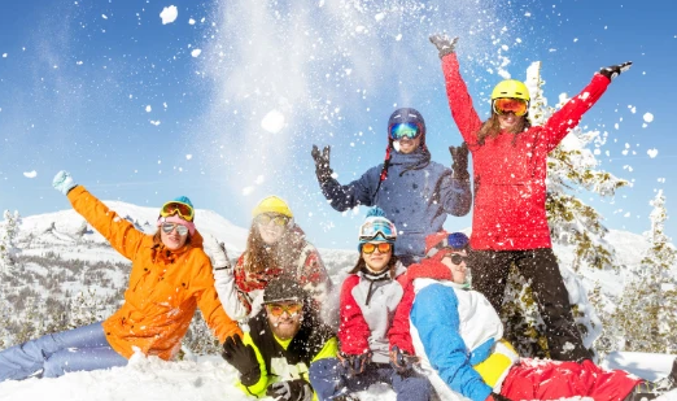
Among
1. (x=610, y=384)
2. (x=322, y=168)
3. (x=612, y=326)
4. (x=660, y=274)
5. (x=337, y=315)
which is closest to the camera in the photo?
(x=610, y=384)

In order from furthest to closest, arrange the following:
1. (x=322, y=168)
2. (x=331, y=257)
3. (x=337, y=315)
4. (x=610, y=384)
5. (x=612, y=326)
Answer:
(x=612, y=326) → (x=331, y=257) → (x=322, y=168) → (x=337, y=315) → (x=610, y=384)

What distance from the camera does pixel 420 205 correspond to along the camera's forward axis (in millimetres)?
6804

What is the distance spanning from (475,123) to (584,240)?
704cm

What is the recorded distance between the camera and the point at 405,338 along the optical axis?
5.25 meters

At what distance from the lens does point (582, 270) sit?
14731mm

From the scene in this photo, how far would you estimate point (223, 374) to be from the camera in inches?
251

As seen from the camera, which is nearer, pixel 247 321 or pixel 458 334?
pixel 458 334

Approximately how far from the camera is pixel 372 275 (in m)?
5.40

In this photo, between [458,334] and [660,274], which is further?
[660,274]

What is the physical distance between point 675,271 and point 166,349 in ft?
92.1

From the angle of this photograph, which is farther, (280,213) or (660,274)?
(660,274)

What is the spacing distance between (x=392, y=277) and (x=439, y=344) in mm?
1017

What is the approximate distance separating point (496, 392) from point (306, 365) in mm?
1897

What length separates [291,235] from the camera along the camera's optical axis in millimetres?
6382

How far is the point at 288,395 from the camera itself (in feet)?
16.9

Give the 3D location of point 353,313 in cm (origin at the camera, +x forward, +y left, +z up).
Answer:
(522, -14, -107)

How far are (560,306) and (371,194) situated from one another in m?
2.64

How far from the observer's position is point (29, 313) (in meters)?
44.3

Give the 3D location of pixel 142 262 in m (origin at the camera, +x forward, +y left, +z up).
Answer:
(6.54, 2.31, -0.73)

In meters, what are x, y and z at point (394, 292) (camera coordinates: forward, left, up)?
(5.39, -0.55, -0.90)

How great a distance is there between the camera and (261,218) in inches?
250

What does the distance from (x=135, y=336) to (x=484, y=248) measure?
4146mm
